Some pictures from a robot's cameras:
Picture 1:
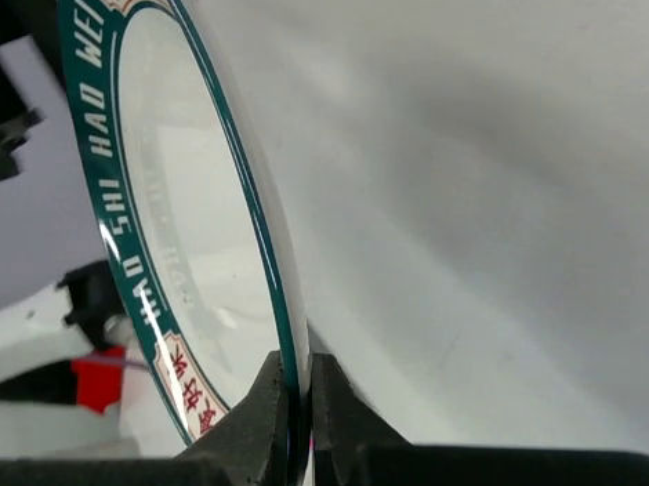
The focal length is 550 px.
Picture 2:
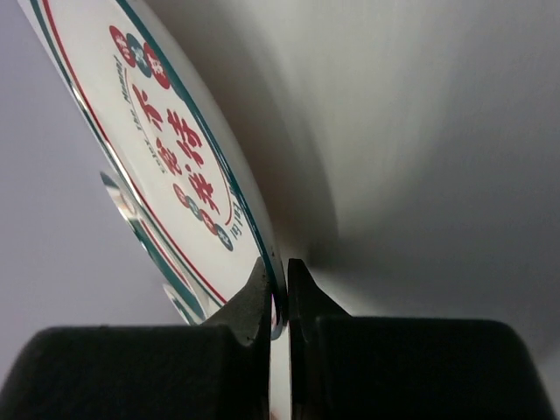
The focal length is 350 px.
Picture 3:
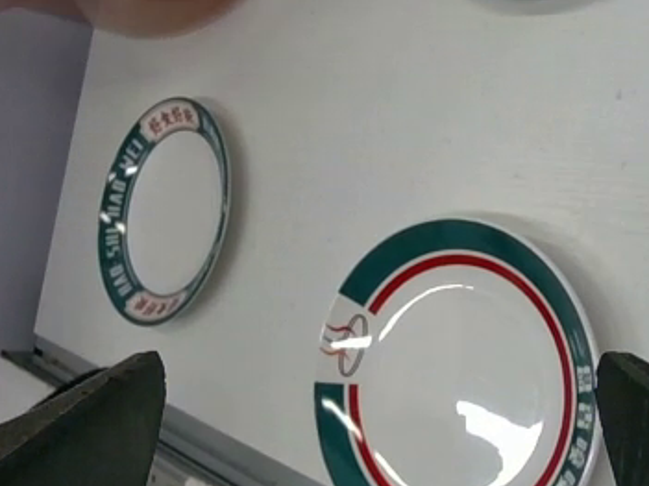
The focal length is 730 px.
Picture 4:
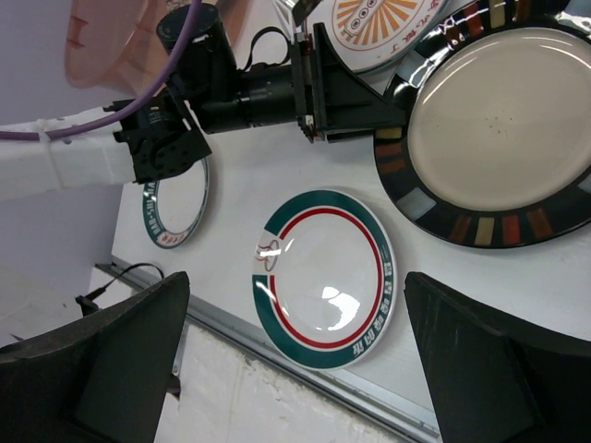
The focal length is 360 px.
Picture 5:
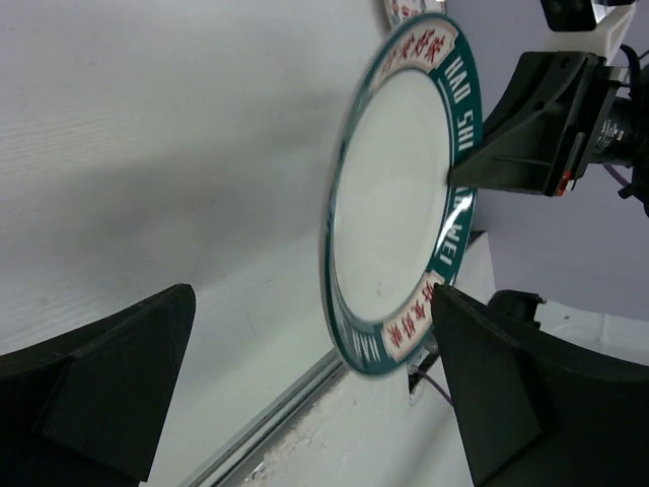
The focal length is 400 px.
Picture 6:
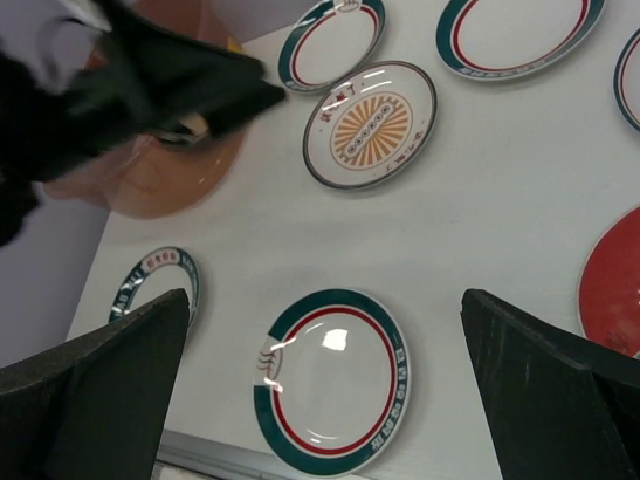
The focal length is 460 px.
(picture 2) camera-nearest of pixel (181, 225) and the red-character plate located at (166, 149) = the red-character plate located at (166, 149)
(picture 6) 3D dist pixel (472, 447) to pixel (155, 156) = 0.544 meters
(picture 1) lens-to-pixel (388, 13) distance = 0.381 meters
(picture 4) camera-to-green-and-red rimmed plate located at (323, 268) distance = 0.418 meters
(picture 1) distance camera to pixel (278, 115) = 0.504 meters
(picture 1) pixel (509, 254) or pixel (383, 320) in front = pixel (509, 254)
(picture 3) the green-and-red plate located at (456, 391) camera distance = 0.416 meters
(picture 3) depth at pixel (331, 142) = 0.523 meters
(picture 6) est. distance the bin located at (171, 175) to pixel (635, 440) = 0.706 meters
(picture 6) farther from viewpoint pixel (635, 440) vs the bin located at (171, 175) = the bin located at (171, 175)
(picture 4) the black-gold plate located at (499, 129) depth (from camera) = 0.314 meters
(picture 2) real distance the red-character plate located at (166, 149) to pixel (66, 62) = 0.110 meters
